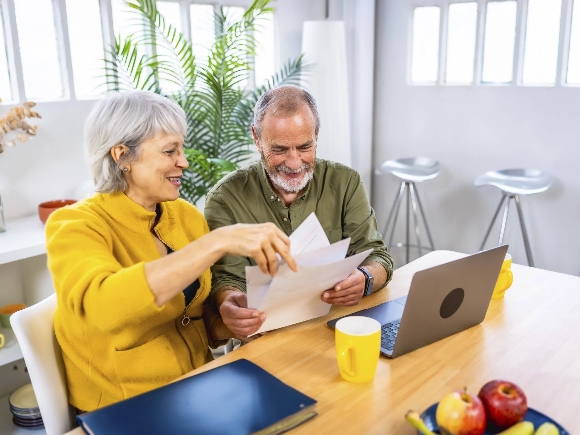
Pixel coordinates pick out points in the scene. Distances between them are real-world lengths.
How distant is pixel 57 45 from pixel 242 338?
6.83 ft

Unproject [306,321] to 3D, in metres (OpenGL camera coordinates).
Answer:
(0.04, -0.26, -1.40)

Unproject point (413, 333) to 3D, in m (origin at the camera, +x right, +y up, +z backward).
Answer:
(0.27, -0.25, -1.20)

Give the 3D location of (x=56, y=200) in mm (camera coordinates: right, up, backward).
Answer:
(-1173, 86, -2752)

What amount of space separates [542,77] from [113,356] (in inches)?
135

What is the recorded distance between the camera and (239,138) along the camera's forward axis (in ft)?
10.8

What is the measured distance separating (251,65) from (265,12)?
35 centimetres

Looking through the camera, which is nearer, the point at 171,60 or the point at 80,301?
the point at 80,301

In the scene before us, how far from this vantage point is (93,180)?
4.61 ft

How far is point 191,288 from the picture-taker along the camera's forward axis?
1486 mm

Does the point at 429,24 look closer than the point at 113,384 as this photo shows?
No

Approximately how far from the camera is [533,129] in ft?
12.0

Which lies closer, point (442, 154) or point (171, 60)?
point (171, 60)

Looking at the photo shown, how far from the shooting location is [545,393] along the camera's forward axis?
41.8 inches

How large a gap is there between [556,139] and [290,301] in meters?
2.96

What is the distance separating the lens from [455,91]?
3979mm

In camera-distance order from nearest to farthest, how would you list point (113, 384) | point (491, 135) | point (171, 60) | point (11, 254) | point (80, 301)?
point (80, 301)
point (113, 384)
point (11, 254)
point (171, 60)
point (491, 135)

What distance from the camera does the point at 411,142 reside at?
168 inches

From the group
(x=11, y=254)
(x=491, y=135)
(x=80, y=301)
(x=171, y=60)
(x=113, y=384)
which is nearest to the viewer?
(x=80, y=301)

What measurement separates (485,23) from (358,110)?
1.06 metres

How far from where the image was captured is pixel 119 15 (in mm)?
2955

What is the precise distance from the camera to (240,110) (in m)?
3.25

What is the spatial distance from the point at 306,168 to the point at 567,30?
2652 mm
